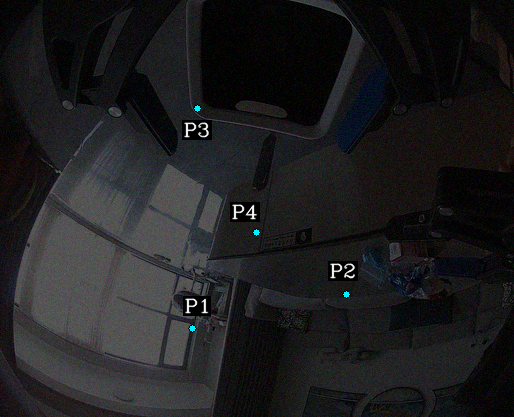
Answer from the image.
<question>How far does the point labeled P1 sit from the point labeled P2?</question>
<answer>380.4 cm</answer>
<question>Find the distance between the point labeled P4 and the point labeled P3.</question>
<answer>28.4 cm</answer>
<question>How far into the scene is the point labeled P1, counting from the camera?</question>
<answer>331.0 cm</answer>
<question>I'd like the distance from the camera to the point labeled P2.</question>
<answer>69.9 cm</answer>
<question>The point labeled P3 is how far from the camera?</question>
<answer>25.0 cm</answer>
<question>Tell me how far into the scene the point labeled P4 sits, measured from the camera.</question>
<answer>43.4 cm</answer>
